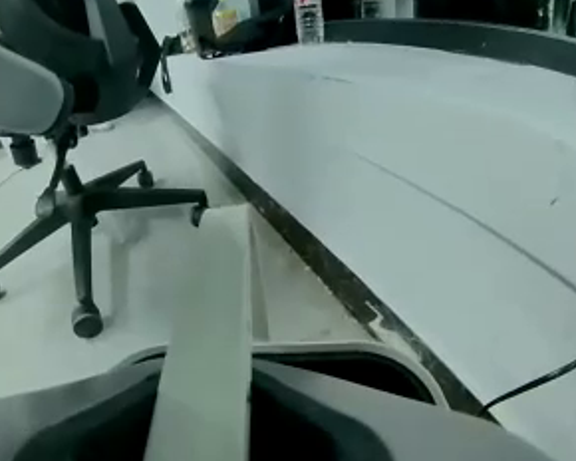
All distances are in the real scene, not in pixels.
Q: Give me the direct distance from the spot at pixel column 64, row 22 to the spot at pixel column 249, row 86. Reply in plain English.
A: roughly 36.8 cm
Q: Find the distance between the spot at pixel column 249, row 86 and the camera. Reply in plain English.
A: Somewhere near 57.4 cm.
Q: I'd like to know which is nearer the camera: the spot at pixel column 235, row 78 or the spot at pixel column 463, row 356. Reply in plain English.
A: The spot at pixel column 463, row 356, it seems.
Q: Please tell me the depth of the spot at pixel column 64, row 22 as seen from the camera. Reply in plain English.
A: Roughly 31.7 cm.
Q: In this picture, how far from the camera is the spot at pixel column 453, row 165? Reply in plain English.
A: Depth: 26.8 cm.
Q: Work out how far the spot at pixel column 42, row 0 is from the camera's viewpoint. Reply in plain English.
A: Around 27.2 cm.
